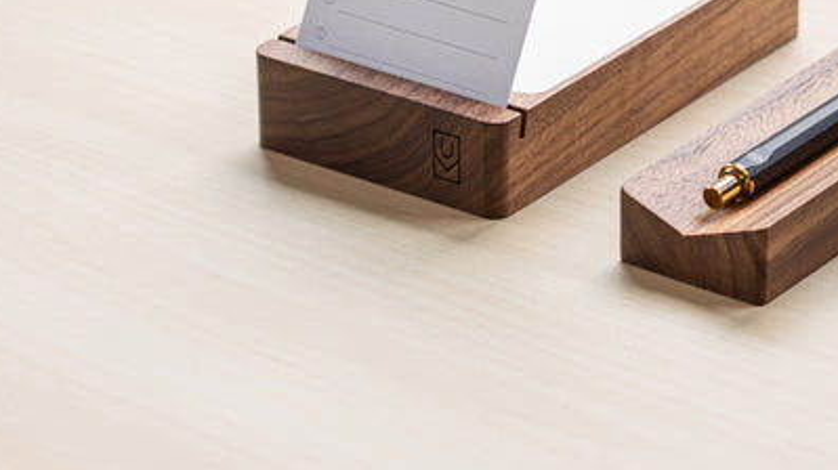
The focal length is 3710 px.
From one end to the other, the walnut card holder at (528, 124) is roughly 161 mm.
